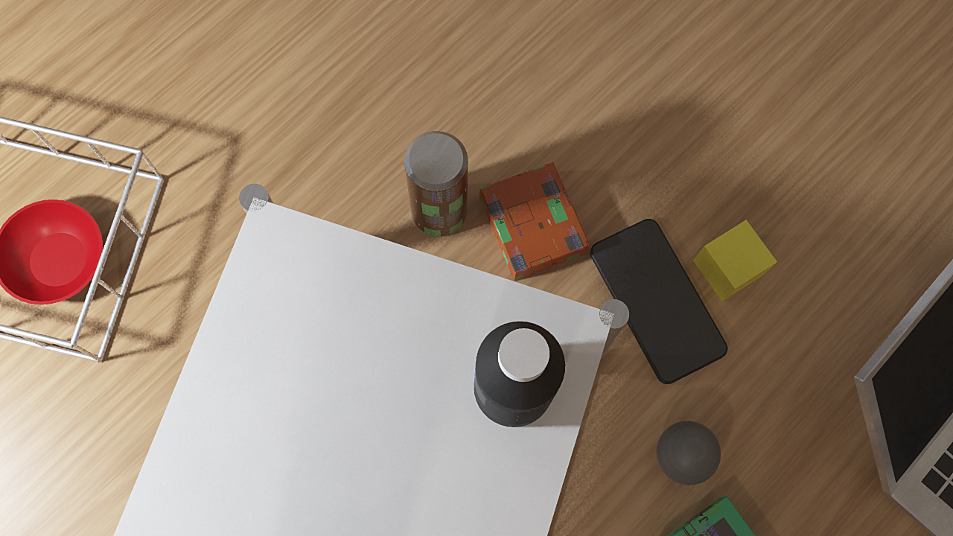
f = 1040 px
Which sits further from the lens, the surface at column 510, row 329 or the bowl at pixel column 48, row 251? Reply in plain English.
Of the bowl at pixel column 48, row 251 and the surface at column 510, row 329, the more remote from the camera is the bowl at pixel column 48, row 251.

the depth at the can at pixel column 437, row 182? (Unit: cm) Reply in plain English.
By my estimate, the can at pixel column 437, row 182 is 85.0 cm from the camera.

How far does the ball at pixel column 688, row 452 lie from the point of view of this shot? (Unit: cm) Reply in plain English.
The ball at pixel column 688, row 452 is at a depth of 87.3 cm.

